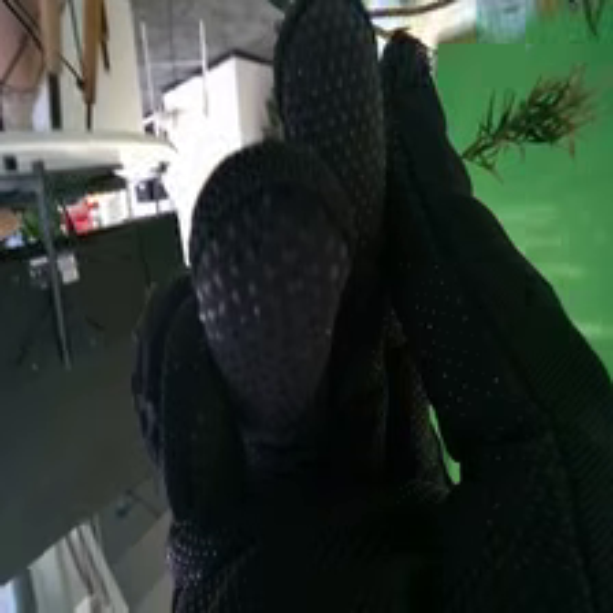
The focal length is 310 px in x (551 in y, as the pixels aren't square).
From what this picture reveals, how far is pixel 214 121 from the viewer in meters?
3.119

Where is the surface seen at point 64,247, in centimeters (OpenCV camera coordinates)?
(-53.0, -6.9, 66.3)

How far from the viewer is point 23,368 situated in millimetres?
615

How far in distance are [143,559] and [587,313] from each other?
425.5 cm

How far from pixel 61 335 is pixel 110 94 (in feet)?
5.255

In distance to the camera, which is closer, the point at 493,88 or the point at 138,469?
the point at 138,469

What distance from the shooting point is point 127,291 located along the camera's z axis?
2.464ft

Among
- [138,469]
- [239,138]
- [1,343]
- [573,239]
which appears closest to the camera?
[1,343]

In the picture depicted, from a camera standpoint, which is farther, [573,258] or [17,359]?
[573,258]

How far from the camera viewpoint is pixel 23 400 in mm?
614

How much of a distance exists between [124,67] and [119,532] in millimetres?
3115

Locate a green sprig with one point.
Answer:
[535,116]

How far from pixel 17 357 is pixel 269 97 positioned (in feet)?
9.551

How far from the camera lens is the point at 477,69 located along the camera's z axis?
3.644 feet

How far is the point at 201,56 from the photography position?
2.851 meters

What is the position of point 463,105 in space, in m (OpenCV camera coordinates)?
(0.574, -0.417, 1.143)

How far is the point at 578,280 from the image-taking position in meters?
1.032

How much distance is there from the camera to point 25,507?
24.08 inches
